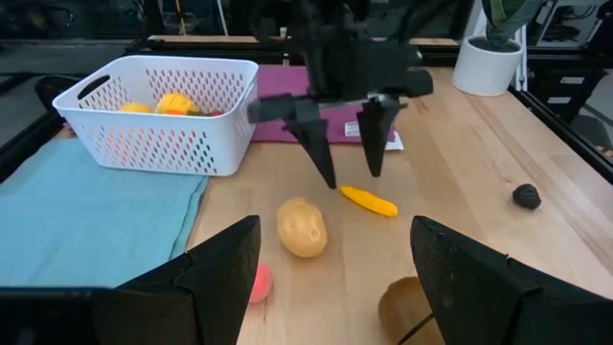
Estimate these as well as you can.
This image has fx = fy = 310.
Can you tell how far the spot at pixel (x=510, y=54) is from the camera? (Unit: cm) A rough figure will do. Write numbers in words.
forty-nine centimetres
At what distance from the camera does the spot at pixel (x=42, y=109) appear? (Unit: cm) A rough figure will do. Write numbers in words.
one hundred ninety-eight centimetres
Has the spot at pixel (x=68, y=44) got more than 600 centimetres of space between it and the camera?
nope
